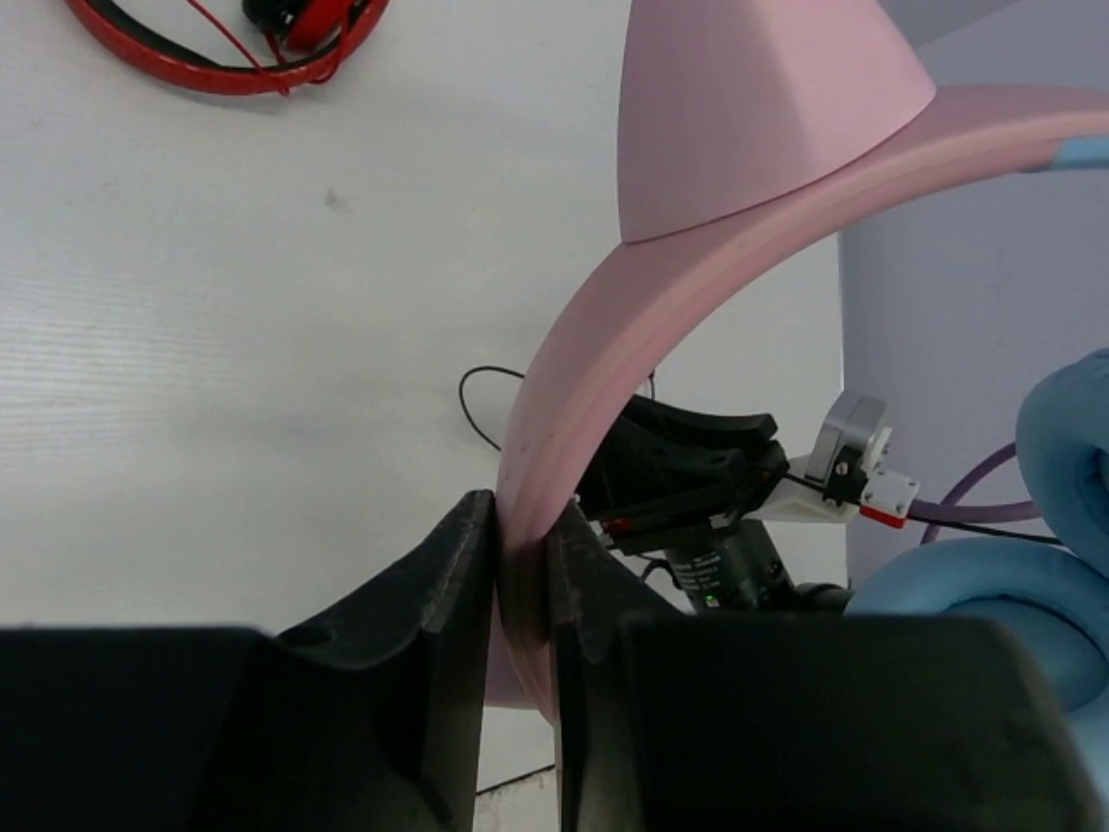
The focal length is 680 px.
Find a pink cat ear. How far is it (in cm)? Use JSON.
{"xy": [749, 96], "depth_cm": 9.2}
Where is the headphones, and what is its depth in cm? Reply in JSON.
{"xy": [324, 30], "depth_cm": 40.1}
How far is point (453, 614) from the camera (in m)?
0.086
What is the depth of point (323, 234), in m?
0.458
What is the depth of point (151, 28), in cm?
39.9
